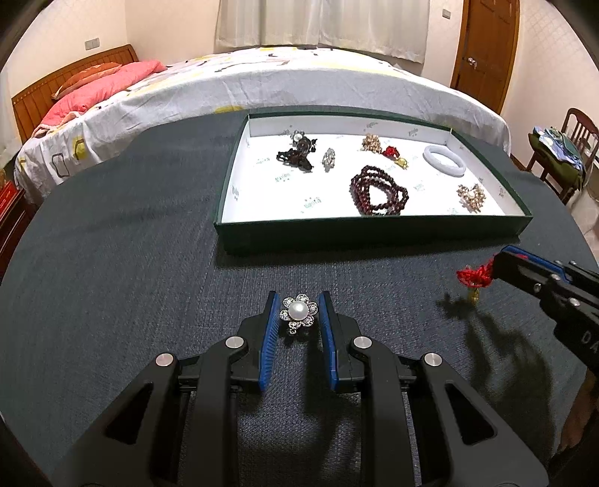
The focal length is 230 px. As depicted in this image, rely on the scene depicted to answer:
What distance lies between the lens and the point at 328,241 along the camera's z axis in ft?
0.523

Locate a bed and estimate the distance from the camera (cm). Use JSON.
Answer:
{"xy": [262, 82], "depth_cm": 42.1}

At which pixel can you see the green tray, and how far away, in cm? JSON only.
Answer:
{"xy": [374, 230], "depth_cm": 15.4}

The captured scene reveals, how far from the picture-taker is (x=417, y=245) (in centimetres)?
17.4

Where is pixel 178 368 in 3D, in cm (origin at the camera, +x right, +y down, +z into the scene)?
(-4.2, 4.3, 6.3)

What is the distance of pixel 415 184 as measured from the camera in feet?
0.749

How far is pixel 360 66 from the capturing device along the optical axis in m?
0.478

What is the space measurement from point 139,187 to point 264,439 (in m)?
0.277

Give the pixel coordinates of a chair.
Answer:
(559, 167)

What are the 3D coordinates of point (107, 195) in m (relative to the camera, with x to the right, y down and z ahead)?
(-0.249, -0.060, 0.217)

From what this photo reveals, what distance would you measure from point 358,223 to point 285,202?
79 mm

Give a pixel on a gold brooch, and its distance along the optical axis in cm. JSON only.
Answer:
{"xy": [471, 196], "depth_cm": 20.4}

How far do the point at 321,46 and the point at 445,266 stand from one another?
72.74 inches

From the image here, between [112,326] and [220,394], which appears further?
[112,326]

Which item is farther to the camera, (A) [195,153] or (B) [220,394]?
(A) [195,153]

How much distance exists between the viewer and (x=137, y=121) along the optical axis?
17.10 inches

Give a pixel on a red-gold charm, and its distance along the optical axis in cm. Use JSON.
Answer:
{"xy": [391, 153], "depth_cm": 25.7}

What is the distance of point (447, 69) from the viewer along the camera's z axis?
130.1 centimetres

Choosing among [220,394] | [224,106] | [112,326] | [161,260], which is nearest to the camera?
[220,394]

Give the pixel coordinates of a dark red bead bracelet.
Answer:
(379, 191)

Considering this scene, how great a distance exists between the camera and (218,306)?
0.140 meters

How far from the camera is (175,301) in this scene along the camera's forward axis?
14.0 centimetres

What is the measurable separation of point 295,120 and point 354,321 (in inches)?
10.79
